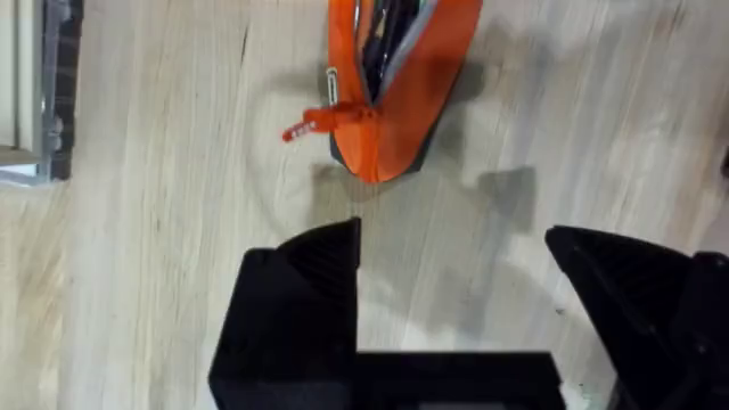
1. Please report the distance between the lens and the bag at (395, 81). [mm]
Around 256 millimeters.
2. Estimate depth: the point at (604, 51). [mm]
Around 334 millimeters.
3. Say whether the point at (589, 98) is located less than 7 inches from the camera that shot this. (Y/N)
N.
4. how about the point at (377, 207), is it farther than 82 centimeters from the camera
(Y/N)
N.
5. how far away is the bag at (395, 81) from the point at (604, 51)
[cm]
Around 20 centimeters.
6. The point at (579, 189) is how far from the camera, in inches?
Around 14 inches.
